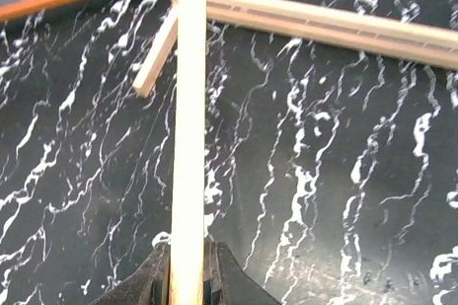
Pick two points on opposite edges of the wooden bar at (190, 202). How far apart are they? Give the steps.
True size ≈ 1.0 cm
Edges: (173, 202), (203, 202)
Size in pixels = 203 - 173 = 30 px
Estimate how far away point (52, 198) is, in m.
0.47
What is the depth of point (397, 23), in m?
0.42
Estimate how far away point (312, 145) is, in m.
0.44
